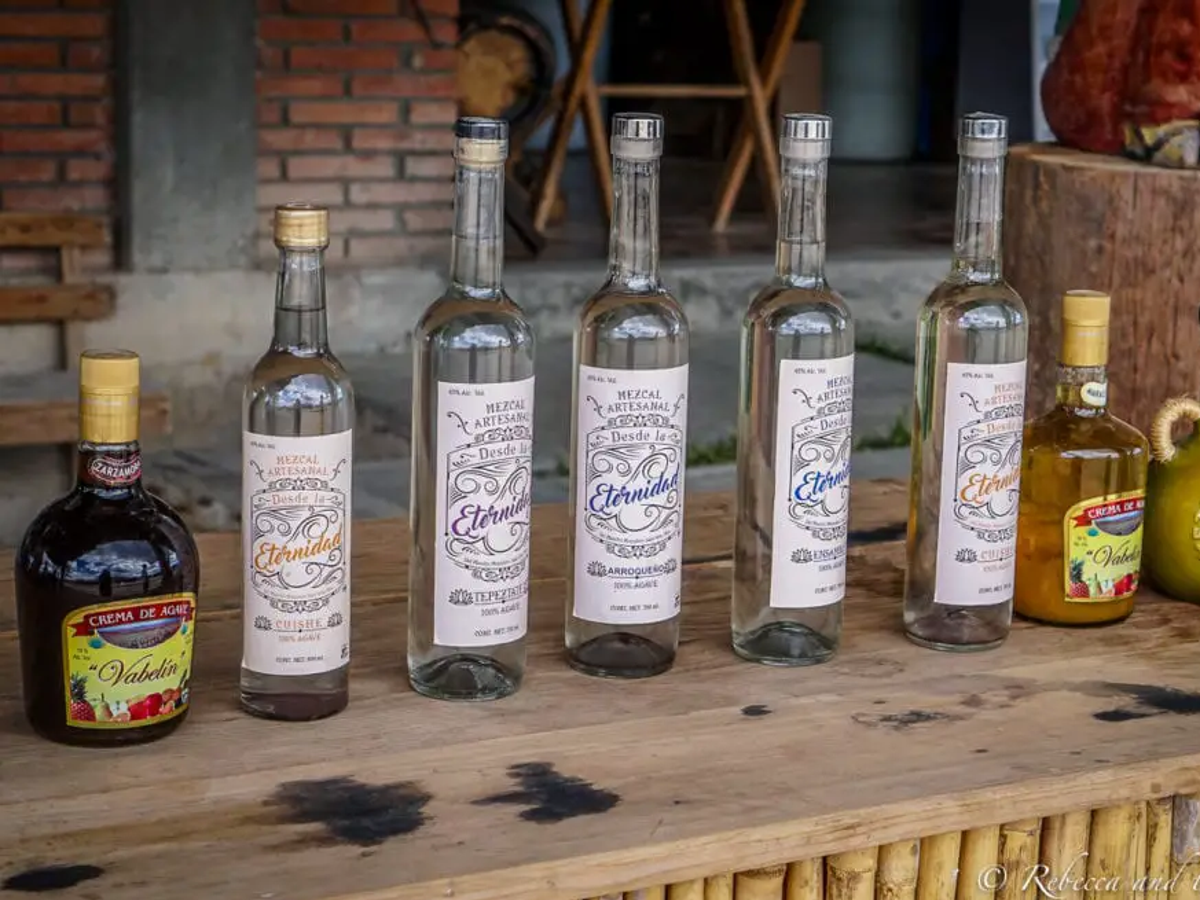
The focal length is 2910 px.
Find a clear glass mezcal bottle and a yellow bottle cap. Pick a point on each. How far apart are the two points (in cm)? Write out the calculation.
Clear glass mezcal bottle: at (470, 455), depth: about 167.0 cm
Yellow bottle cap: at (109, 396), depth: about 160.6 cm
Difference across the image: about 19.7 cm
Depth difference = 167.0 - 160.6 = 6.4 cm
Total distance = sqrt(difference across the image^2 + depth difference^2) = sqrt(19.7^2 + 6.4^2) = 20.7 cm
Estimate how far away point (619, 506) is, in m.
1.720
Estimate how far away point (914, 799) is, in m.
1.619
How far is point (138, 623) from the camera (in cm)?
161.3
